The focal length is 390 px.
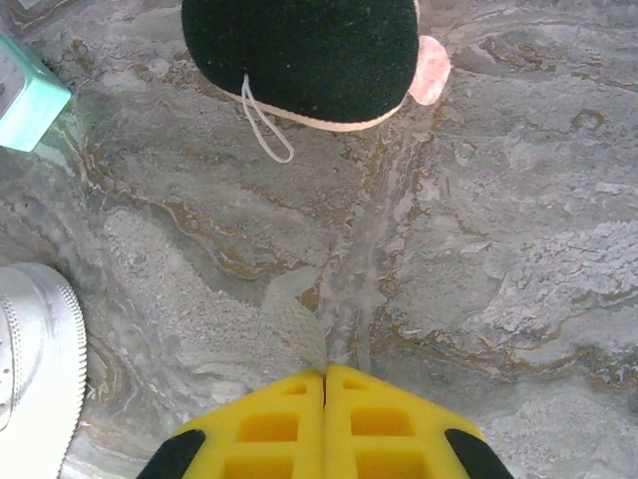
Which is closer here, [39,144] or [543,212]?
[543,212]

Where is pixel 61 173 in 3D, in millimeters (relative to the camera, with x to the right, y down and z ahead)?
(-195, -50, 290)

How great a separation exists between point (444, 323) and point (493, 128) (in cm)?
11.2

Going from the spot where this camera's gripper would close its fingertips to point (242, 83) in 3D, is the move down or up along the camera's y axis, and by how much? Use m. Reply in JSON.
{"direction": "up", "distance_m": 0.104}

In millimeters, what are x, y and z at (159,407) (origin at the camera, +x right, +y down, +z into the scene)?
(-110, 115, 264)

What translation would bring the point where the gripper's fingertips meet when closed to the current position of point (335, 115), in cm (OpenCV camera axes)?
(0.6, -9.1, 8.1)

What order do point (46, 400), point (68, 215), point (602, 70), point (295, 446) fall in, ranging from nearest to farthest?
point (295, 446)
point (602, 70)
point (46, 400)
point (68, 215)

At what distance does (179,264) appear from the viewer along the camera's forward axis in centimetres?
26.2

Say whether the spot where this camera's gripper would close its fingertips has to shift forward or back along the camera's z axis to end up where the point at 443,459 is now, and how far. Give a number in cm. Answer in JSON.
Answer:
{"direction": "back", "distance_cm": 3.7}

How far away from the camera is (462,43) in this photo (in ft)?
0.716

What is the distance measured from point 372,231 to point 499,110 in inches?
3.79

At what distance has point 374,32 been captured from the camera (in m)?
0.154

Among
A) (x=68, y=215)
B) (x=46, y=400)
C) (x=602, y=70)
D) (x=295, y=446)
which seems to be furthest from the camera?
(x=68, y=215)

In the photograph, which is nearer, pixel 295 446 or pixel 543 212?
pixel 295 446

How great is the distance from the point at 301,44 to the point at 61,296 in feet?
0.773

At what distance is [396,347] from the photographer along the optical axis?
0.735 ft

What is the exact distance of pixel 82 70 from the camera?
0.287 m

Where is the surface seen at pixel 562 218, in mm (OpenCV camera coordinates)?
(127, -12, 203)

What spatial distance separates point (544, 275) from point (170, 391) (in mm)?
242

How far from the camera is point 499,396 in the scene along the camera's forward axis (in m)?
0.209

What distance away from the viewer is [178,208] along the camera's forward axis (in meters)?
0.263

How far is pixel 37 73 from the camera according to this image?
26.6cm

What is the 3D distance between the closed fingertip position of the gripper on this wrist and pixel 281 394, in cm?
1.9

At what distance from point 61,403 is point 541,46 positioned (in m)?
0.369

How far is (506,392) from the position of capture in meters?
0.208

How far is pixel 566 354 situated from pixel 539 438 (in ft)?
0.153
